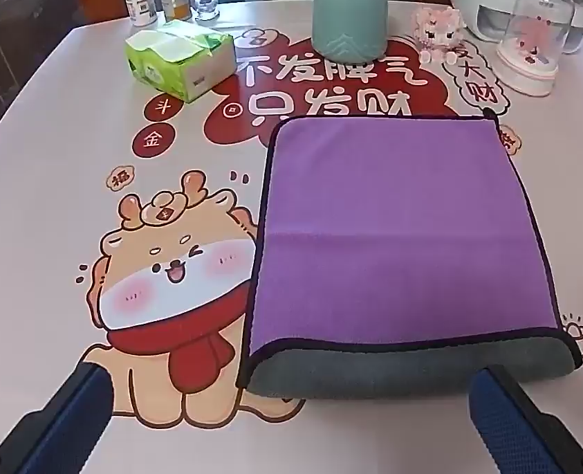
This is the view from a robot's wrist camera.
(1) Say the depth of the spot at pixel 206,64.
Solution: The depth is 52.5 cm.
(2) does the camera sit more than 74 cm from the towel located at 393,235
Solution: nope
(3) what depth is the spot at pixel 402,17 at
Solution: Roughly 68.2 cm.
